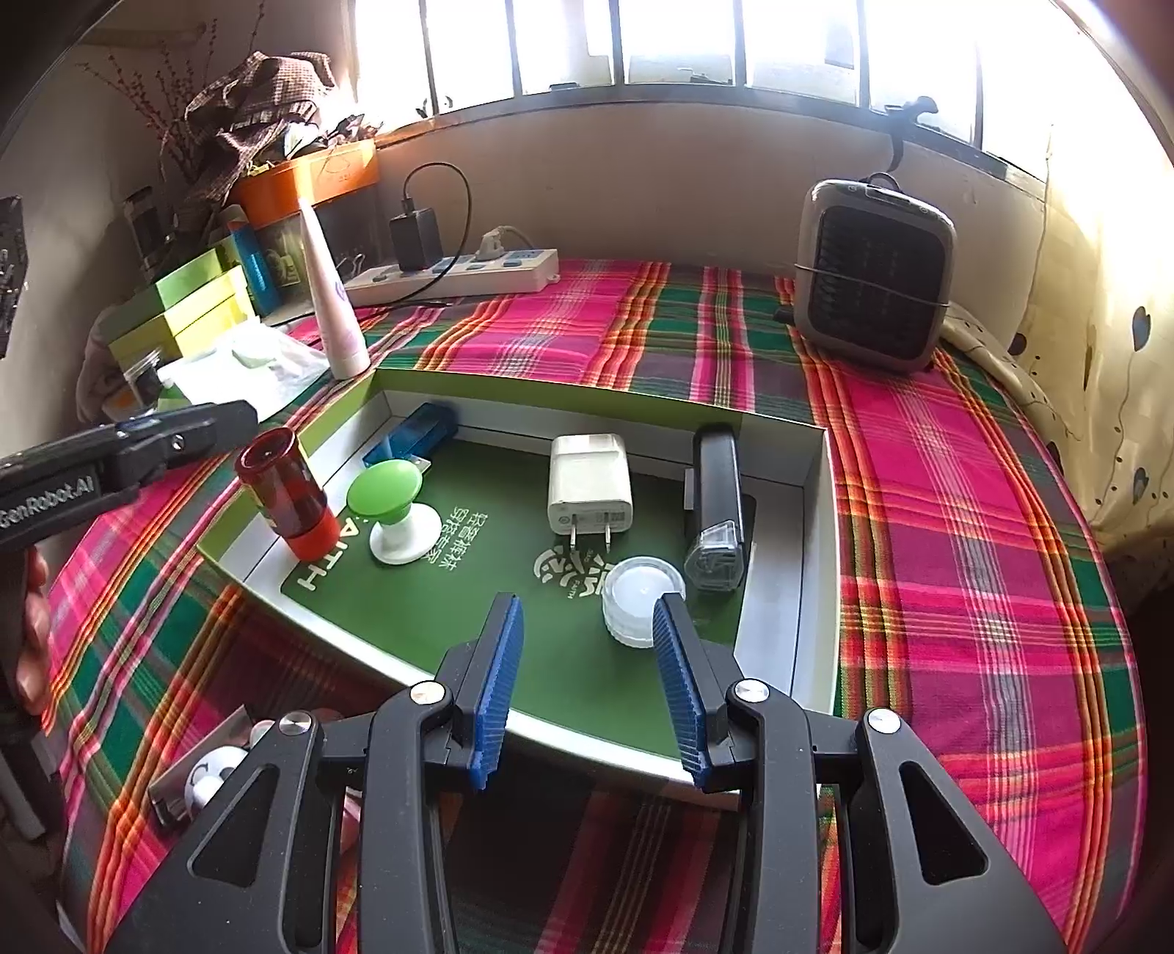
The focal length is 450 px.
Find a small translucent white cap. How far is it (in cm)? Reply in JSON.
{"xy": [637, 581], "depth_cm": 14.7}
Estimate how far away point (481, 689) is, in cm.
7.9
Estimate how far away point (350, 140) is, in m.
0.427
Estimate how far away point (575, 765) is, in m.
0.105
